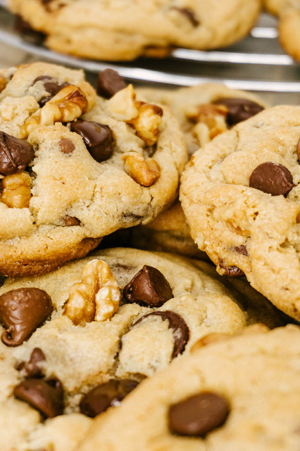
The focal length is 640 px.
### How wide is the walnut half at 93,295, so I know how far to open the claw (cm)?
1.4 centimeters

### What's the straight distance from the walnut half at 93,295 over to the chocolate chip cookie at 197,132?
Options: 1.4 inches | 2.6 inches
2.6 inches

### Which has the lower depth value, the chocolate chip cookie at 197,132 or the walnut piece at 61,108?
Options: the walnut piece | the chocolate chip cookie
the walnut piece

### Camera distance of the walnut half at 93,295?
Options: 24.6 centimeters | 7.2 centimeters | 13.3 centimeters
13.3 centimeters

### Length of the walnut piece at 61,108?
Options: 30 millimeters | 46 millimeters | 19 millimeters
19 millimeters

